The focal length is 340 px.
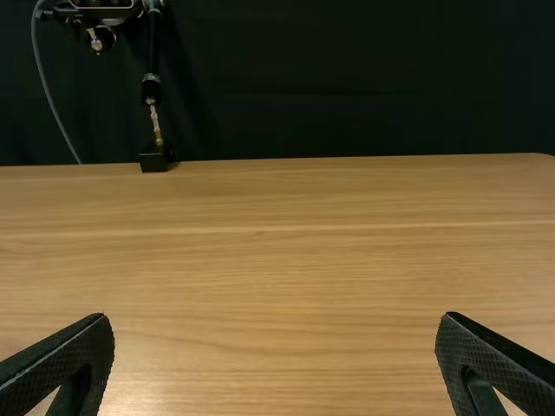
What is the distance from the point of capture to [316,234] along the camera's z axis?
1.336 ft

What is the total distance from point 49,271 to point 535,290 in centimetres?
49.4

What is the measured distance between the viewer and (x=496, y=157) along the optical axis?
0.593 metres

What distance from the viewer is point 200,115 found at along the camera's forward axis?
2.292 feet

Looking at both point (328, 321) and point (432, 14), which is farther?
point (432, 14)

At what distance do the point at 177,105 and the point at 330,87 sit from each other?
313 mm

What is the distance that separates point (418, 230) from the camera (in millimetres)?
407

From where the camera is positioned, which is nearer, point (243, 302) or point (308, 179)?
point (243, 302)

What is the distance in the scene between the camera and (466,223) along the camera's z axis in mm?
416

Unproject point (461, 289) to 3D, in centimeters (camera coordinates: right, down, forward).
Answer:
(18.2, 7.6, 31.9)

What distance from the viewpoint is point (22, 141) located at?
728 millimetres

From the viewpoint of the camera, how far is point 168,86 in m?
0.675

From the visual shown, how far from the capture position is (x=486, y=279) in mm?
329

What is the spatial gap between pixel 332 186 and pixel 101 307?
34.7 cm

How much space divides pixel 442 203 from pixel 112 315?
42.5 centimetres

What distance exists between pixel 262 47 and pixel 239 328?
0.533 meters

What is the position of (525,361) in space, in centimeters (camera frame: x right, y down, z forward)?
(4.8, 2.9, 6.3)

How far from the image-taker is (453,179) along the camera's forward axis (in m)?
0.522

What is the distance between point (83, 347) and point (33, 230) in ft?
1.465

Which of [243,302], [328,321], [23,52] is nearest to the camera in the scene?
[328,321]

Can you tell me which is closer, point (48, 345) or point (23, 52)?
point (48, 345)

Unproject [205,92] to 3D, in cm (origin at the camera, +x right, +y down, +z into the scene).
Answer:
(-13.5, -23.7, 67.6)

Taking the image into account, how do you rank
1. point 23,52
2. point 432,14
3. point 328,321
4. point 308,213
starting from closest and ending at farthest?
point 328,321, point 308,213, point 432,14, point 23,52
